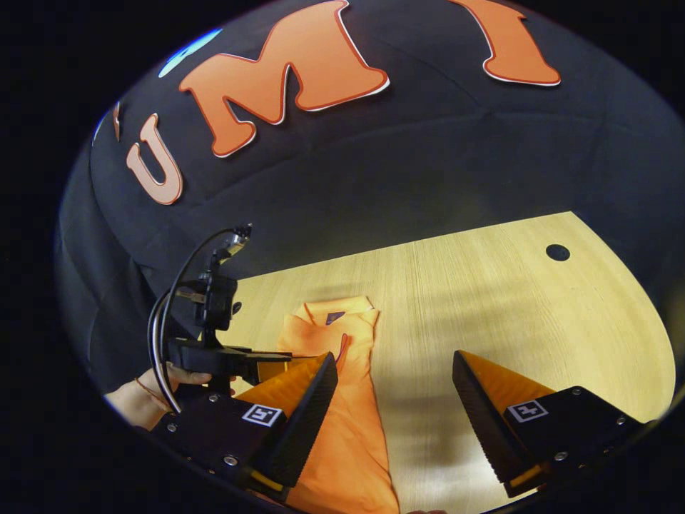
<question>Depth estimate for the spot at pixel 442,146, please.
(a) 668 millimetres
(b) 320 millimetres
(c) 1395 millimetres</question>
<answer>b</answer>
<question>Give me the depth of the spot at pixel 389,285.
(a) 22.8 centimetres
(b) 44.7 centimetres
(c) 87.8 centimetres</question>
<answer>b</answer>
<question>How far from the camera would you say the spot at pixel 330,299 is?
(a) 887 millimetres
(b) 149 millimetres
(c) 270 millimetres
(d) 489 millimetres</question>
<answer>d</answer>
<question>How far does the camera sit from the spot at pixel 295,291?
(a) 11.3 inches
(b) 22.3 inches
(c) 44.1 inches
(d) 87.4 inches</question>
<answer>b</answer>
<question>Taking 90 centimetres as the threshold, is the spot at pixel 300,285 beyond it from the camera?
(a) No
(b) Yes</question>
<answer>a</answer>
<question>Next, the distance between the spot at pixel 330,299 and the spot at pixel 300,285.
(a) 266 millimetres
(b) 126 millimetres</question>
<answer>b</answer>
